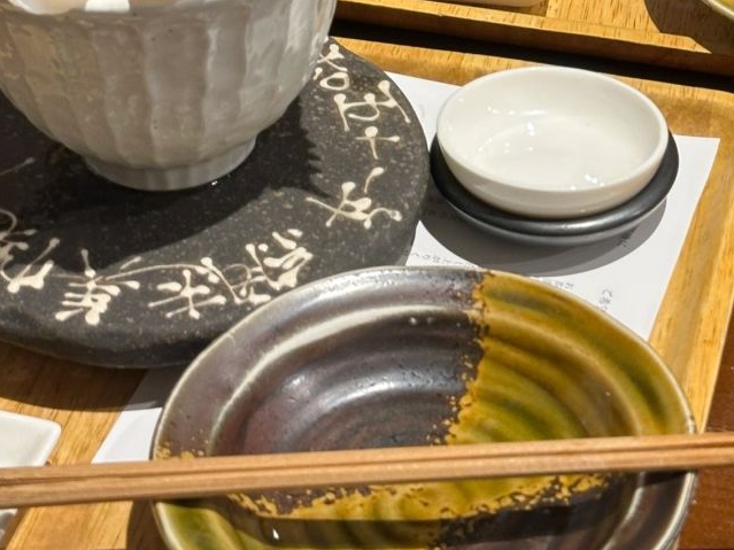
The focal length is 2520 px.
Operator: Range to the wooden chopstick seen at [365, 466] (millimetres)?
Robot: 585
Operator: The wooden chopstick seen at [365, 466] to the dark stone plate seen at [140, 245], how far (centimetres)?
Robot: 11.2
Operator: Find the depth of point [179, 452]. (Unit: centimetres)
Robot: 59.8
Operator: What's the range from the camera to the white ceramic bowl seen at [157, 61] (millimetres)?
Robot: 625
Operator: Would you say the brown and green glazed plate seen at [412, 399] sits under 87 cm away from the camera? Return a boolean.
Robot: true
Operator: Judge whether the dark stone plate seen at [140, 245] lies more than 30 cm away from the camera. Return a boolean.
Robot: true
